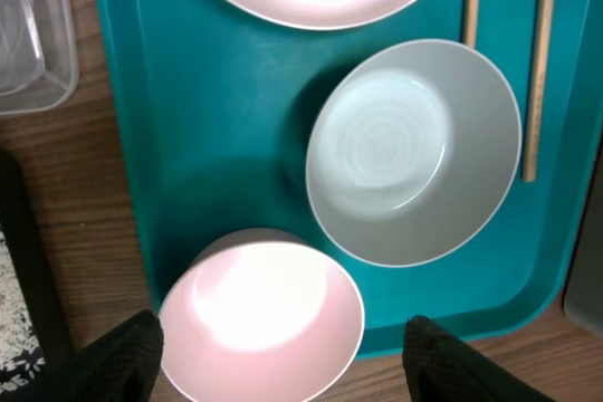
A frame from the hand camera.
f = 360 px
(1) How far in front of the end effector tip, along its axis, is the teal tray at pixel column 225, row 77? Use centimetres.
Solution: approx. 14.3 cm
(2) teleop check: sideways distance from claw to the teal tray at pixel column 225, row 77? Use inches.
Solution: left: 1.3 in
